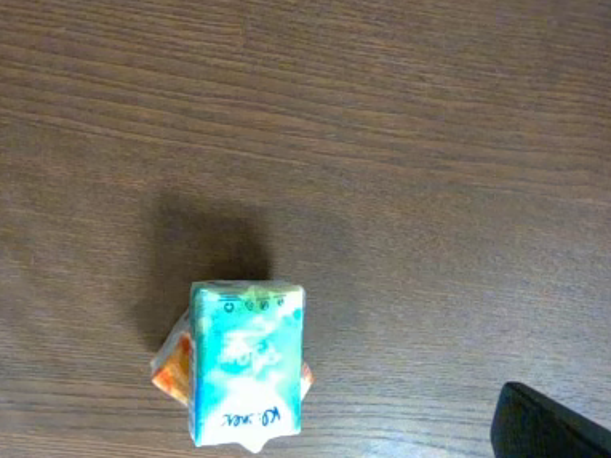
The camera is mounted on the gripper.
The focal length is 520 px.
How distant is the packet at (243,362) from the gripper fingertips? Tell me briefly. 5.8 inches away.
